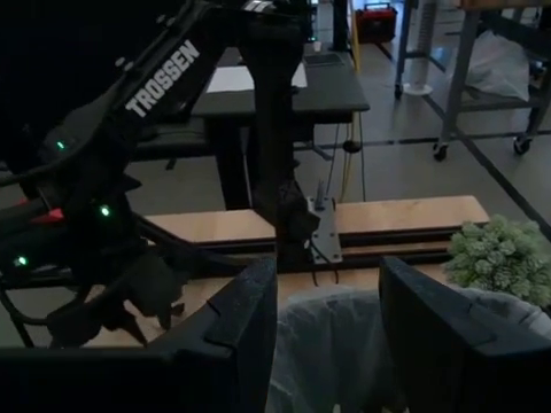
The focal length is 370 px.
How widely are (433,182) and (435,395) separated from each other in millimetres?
2353

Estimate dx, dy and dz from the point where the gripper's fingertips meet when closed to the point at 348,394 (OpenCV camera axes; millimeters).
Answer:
(38, 120, 159)

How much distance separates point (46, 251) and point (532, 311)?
44.1 centimetres

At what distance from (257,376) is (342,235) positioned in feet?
2.02

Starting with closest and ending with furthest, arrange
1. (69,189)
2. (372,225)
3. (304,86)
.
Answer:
(69,189) → (372,225) → (304,86)

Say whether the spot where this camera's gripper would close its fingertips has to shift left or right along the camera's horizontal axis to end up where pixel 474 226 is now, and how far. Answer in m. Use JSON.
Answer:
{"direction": "right", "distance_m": 0.269}

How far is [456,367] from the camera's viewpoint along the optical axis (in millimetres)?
59

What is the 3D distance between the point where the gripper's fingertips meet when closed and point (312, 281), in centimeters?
52.1

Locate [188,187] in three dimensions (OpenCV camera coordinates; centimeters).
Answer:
(-54.1, -12.0, 234.3)

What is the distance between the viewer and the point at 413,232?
0.66 metres

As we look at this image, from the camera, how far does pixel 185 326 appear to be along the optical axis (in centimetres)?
6.5

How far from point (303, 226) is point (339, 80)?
1.851ft

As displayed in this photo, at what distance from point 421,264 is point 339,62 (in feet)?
2.46

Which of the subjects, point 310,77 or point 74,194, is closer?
point 74,194

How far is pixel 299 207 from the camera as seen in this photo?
59.2cm

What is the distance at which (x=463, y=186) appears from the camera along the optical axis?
7.059 ft

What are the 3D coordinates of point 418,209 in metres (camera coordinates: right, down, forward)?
(0.290, 0.006, 0.728)

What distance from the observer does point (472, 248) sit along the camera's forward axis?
48.1 centimetres

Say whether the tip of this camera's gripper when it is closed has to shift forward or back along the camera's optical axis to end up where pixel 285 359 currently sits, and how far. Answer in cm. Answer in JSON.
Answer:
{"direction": "forward", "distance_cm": 12.6}

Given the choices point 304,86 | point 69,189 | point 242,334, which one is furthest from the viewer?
point 304,86

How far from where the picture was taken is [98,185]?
38.8 centimetres

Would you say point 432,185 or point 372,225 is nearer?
point 372,225

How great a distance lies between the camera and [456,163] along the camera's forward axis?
2.38 m

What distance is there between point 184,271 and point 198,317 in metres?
0.62

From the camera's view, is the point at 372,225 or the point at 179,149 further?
the point at 179,149

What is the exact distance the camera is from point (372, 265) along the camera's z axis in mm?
627

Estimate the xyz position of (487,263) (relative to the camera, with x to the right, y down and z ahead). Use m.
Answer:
(0.274, 0.073, 0.458)
